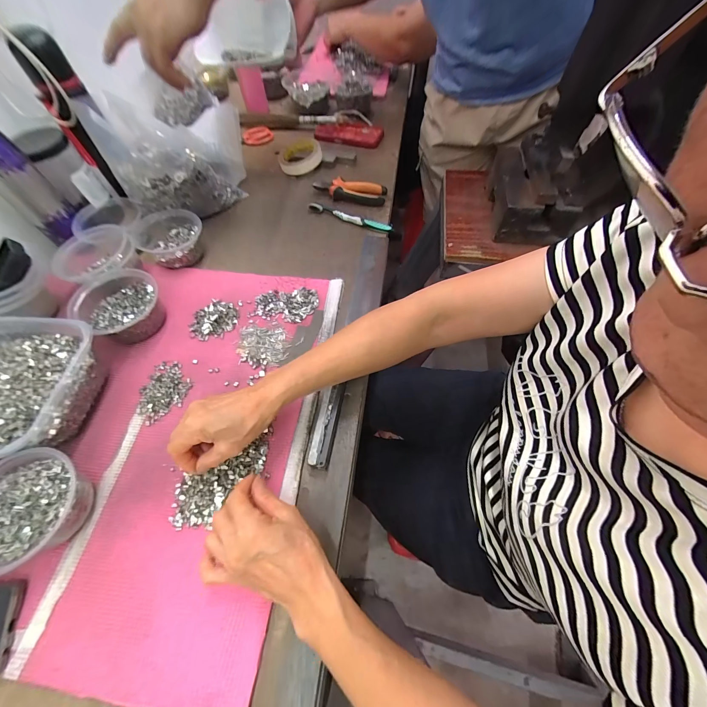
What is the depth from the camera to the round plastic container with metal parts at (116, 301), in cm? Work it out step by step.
Edge pixels: (66, 310), (165, 310)
True size across the view ≈ 15.1 cm
Apparent size = 165 − 66 = 99 px
Focal length ≈ 300 px
Distance = focal length × true size / apparent size = 300 × 15.1 / 99 = 45.8 cm
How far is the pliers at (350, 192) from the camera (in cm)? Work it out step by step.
Edge pixels: (312, 186), (386, 197)
True size across the view ≈ 15.7 cm
Apparent size = √((386 − 312)² + (197 − 186)²) = 75 px
Distance = focal length × true size / apparent size = 300 × 15.7 / 75 = 62.8 cm
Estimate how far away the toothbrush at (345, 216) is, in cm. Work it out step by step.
Edge pixels: (308, 206), (392, 231)
True size across the view ≈ 17.4 cm
Apparent size = √((392 − 308)² + (231 − 206)²) = 88 px
Distance = focal length × true size / apparent size = 300 × 17.4 / 88 = 59.3 cm
